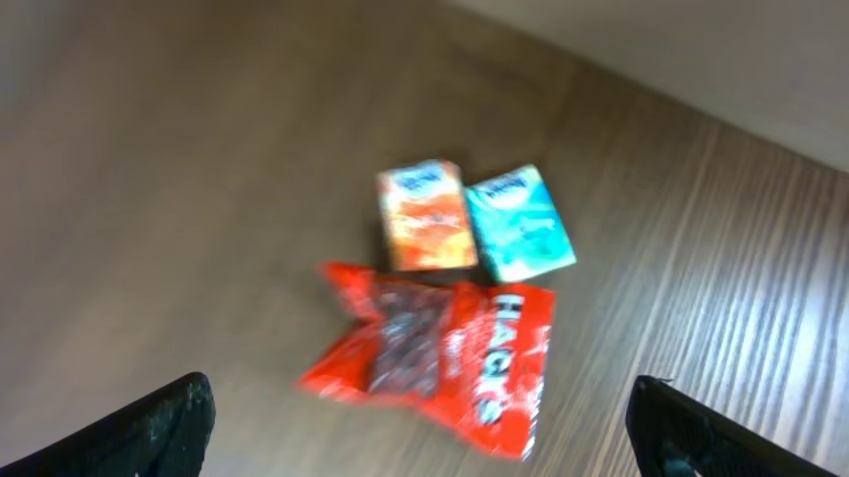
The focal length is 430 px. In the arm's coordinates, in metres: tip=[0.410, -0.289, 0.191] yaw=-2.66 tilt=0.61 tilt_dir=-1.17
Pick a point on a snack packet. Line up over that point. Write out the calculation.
Snack packet: at (443, 350)
Where the gripper would land: (404, 347)
Error right in the image ≈ 0.023 m
Error up in the image ≈ -0.003 m
Image right, in the arm's axes = (cos(yaw), sin(yaw)) = (cos(-2.66), sin(-2.66)) = (-0.886, -0.463)
Image up, in the arm's axes = (-sin(yaw), cos(yaw)) = (0.463, -0.886)
Move = error right · image right + error up · image up = 0.023 · (-0.886, -0.463) + (-0.003) · (0.463, -0.886) = (-0.022, -0.008) m
New position = tip + move = (0.410, -0.289) + (-0.022, -0.008) = (0.388, -0.297) m
Distance to move = √((-0.022)² + (-0.008)²) = 0.023 m
Lined up already (within 0.02 m)? 0.023 ≥ 0.02, so no
